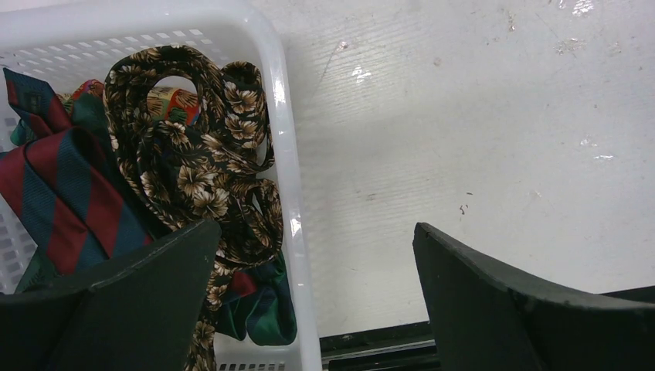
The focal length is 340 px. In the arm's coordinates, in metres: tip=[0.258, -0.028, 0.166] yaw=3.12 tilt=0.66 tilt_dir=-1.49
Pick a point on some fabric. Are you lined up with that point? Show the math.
Fabric: at (189, 166)
Spot straight below the gripper: (336, 168)
Offset right in the picture ≈ -0.106 m
Offset up in the picture ≈ 0.011 m
Picture right, in the arm's axes = (cos(yaw), sin(yaw)) = (cos(3.12), sin(3.12)) = (-1.000, 0.022)
Picture up, in the arm's axes = (-sin(yaw), cos(yaw)) = (-0.022, -1.000)
Move = offset right · picture right + offset up · picture up = -0.106 · (-1.000, 0.022) + 0.011 · (-0.022, -1.000) = (0.106, -0.013) m
Target = tip + move = (0.258, -0.028) + (0.106, -0.013) = (0.364, -0.041) m
Length of the move = √(0.106² + (-0.013)²) = 0.107 m
Lined up (within 0.02 m)? 0.107 ≥ 0.02, so no
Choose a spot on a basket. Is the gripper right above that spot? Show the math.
Basket: at (64, 42)
Spot straight below the gripper: (336, 168)
Offset right in the picture ≈ -0.159 m
Offset up in the picture ≈ 0.092 m
Picture right, in the arm's axes = (cos(yaw), sin(yaw)) = (cos(3.12), sin(3.12)) = (-1.000, 0.022)
Picture up, in the arm's axes = (-sin(yaw), cos(yaw)) = (-0.022, -1.000)
Move = offset right · picture right + offset up · picture up = -0.159 · (-1.000, 0.022) + 0.092 · (-0.022, -1.000) = (0.157, -0.095) m
Target = tip + move = (0.258, -0.028) + (0.157, -0.095) = (0.415, -0.123) m
Length of the move = √(0.157² + (-0.095)²) = 0.184 m
Lined up (within 0.02 m)? 0.184 ≥ 0.02, so no
